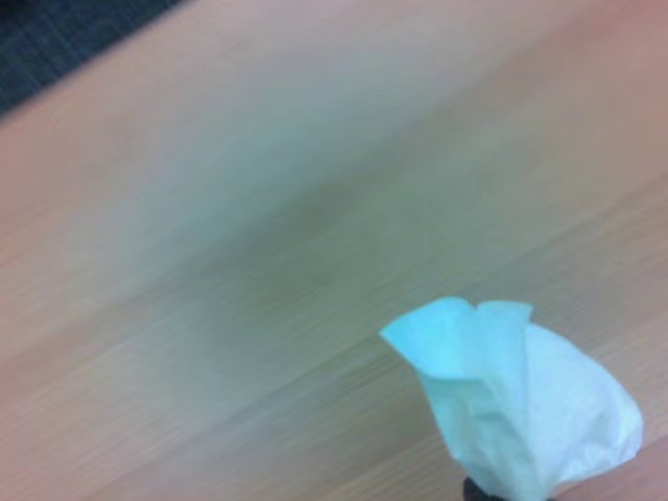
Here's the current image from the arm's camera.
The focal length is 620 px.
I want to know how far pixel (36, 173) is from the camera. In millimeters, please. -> 235 millimeters
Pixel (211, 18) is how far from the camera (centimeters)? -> 23.4 centimeters
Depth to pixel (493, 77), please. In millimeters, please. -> 230 millimeters
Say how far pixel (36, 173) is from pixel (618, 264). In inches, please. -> 8.5 inches
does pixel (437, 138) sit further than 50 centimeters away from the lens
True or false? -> False
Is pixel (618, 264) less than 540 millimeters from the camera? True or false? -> True
